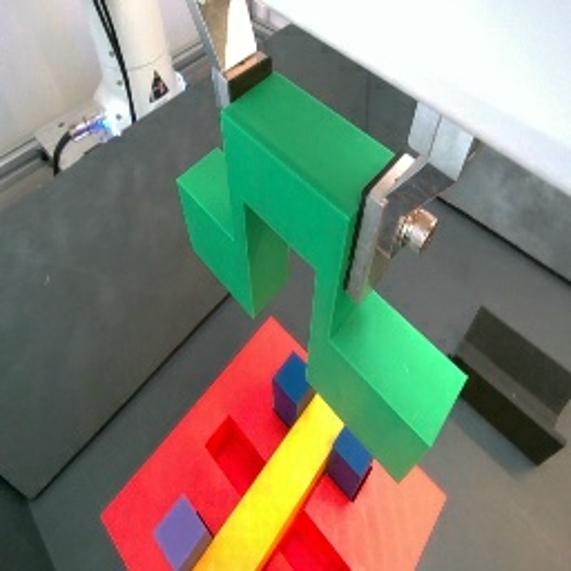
Where along the depth axis is pixel 168,476, counting from the camera?

Approx. 33.6 cm

Report the depth value at pixel 543,536.

Approx. 35.5 cm

Where along the depth axis is pixel 547,299, counting from the camera?

Approx. 49.4 cm

From the camera's point of view, which is nearer: pixel 304,498 or pixel 99,257?

Pixel 304,498

From pixel 547,299, how far is pixel 304,498?

Approx. 42.1 cm

When you look at this photo, can you tell me which of the two, pixel 357,444 or pixel 538,480, is positioned farther away from the camera that took it?

Pixel 538,480

What's the 3D distance pixel 168,476 to pixel 538,480?

Approx. 39.5 cm

